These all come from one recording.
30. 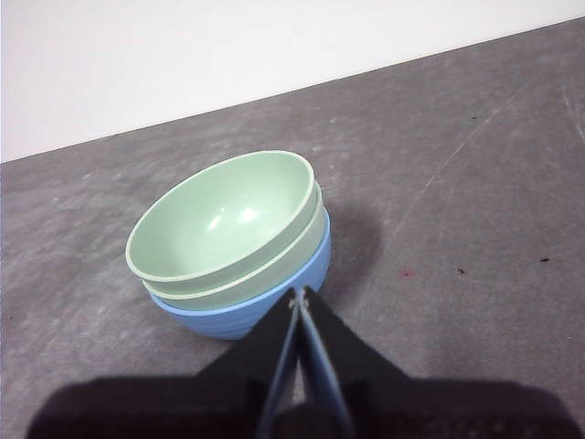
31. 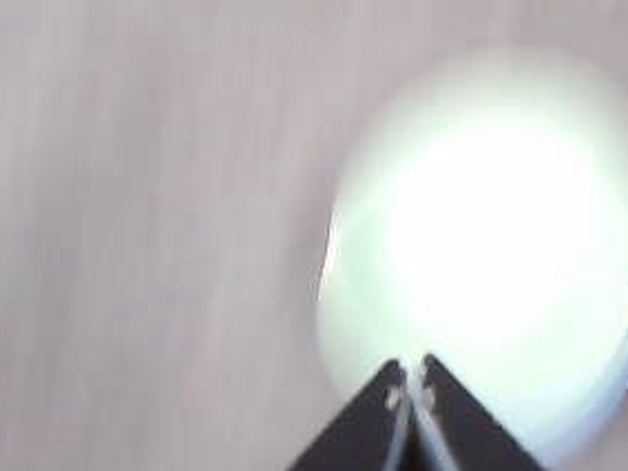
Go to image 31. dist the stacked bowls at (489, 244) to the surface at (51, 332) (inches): 9.1
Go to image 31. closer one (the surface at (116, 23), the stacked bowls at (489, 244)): stacked bowls at (489, 244)
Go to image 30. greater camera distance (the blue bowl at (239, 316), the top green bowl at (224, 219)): top green bowl
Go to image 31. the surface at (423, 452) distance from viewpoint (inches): 4.4
